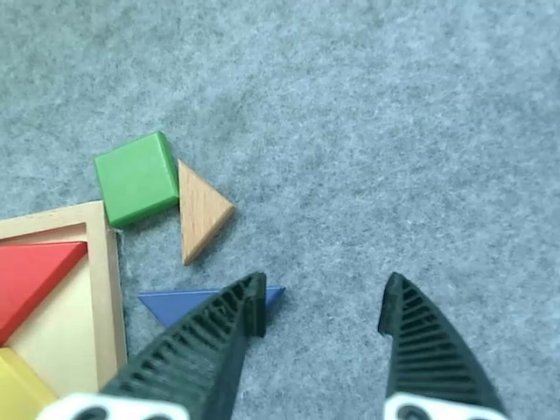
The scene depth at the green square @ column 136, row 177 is 18.4 cm.
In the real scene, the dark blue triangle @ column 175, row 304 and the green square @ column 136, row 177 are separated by 6.2 cm, point to point.
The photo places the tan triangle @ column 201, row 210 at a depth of 17.6 cm.
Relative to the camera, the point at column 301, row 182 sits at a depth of 17.9 cm.
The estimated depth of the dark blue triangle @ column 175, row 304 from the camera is 17.2 cm.
